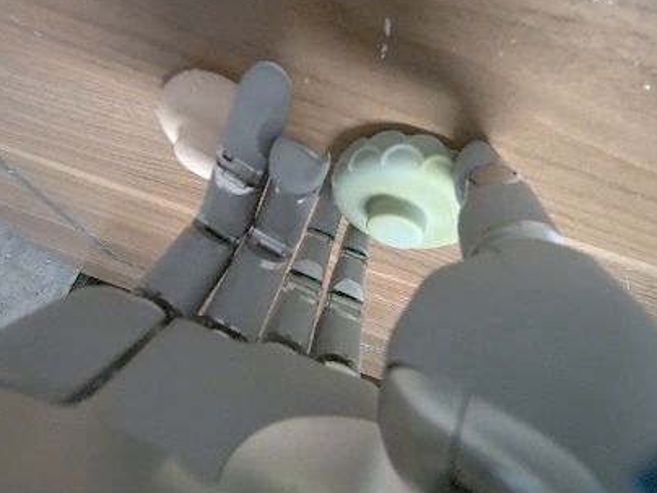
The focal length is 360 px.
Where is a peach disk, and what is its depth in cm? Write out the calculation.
Location: (194, 109)
Edges: (176, 157), (205, 71)
Size in the image = sqrt((205 - 176)^2 + (157 - 71)^2) = 91 px
Physical size ≈ 3.5 cm
Distance from the camera = focal length * physical size / size in the image = 360 * 3.5 / 91 = 13.8 cm
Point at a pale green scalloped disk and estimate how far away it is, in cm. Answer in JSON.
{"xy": [394, 191], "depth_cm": 13.3}
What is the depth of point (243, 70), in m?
0.14
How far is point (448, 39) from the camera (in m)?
0.10
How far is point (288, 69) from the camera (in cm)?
13.2
